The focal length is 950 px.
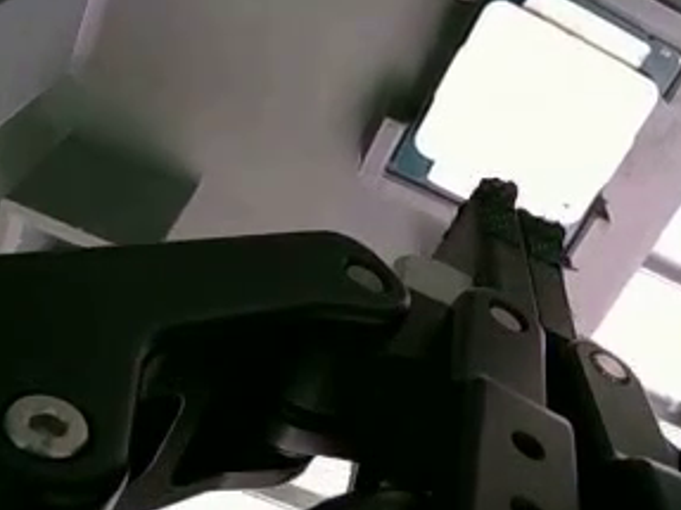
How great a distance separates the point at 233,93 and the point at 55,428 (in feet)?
0.52

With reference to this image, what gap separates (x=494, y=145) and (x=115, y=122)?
0.09 meters

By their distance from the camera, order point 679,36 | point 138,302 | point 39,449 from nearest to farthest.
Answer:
1. point 39,449
2. point 138,302
3. point 679,36

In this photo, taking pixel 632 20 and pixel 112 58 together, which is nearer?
pixel 632 20

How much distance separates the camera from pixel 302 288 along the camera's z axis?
0.11 metres

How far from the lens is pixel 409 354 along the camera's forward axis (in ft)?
0.36

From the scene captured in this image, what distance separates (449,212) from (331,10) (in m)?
0.05

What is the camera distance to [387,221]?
0.778 ft

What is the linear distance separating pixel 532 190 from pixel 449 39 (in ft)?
0.13

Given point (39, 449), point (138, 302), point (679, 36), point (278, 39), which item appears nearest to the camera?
point (39, 449)

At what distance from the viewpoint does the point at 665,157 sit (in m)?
0.22

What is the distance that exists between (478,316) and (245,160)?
0.13 metres

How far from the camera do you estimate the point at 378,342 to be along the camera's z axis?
0.364 feet

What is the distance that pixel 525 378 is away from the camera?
0.11 metres

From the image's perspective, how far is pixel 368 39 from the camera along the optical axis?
216 mm

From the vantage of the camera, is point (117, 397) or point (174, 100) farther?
point (174, 100)

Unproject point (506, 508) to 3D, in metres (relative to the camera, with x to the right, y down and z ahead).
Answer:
(0.014, 0.022, 0.080)

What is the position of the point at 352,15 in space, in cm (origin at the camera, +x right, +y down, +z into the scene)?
(0.3, -5.3, 21.4)

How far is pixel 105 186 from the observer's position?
0.737 feet

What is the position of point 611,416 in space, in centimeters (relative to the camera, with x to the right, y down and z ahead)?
(3.3, 2.0, 11.1)

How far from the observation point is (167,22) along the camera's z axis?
22.1 centimetres

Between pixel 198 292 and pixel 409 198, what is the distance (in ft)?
0.41

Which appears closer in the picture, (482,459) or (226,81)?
(482,459)
